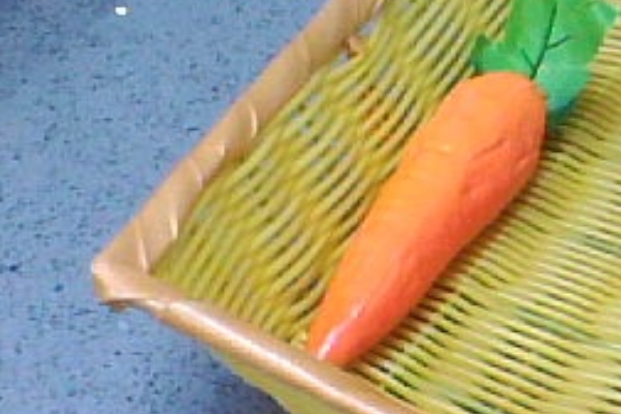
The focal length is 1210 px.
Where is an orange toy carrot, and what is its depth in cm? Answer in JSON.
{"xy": [466, 161], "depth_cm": 38.4}
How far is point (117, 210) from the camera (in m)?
0.425
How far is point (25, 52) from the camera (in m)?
0.479
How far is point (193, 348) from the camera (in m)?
0.386
